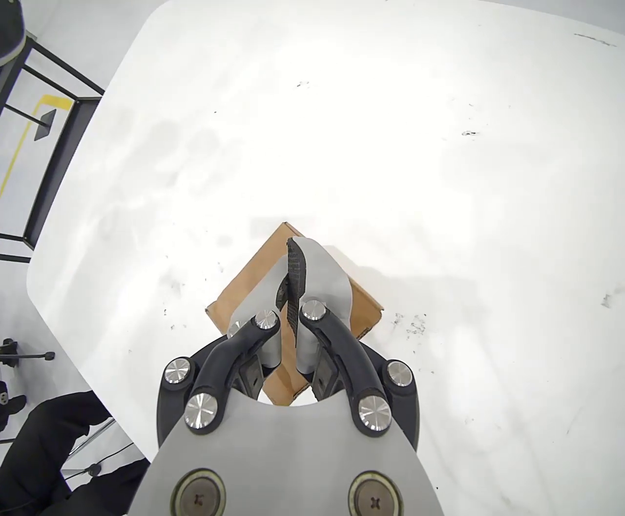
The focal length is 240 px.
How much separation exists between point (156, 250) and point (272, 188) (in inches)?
6.58

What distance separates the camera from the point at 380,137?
21.4cm

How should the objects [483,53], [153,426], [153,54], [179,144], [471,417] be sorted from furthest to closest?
[153,54], [179,144], [153,426], [483,53], [471,417]

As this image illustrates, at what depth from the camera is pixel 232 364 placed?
69mm

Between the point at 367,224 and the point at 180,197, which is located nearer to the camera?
the point at 367,224

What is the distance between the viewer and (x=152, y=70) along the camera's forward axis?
351 millimetres

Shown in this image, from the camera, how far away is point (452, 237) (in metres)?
0.181

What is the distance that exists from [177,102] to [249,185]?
0.600 feet

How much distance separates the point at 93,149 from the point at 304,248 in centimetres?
45.3

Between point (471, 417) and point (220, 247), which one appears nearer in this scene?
point (471, 417)

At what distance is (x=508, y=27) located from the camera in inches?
7.27

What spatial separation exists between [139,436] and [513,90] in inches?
20.34

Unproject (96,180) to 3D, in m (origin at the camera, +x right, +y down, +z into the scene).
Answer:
(-0.307, -0.104, 0.356)

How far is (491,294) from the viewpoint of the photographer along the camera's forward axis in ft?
0.542

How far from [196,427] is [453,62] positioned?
31.0 cm

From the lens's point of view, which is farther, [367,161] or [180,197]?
[180,197]

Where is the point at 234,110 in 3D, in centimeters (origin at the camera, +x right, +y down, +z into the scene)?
(-7.4, -16.7, 28.0)

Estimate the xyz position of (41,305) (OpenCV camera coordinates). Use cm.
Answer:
(-41.1, 9.4, 36.2)

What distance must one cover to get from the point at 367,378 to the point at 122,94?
516 millimetres

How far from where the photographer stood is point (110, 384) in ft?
0.934

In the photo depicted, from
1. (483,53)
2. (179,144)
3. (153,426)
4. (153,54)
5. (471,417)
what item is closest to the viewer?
(471,417)

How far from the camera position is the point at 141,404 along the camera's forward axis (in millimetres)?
263

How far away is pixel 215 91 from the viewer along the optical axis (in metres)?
0.297
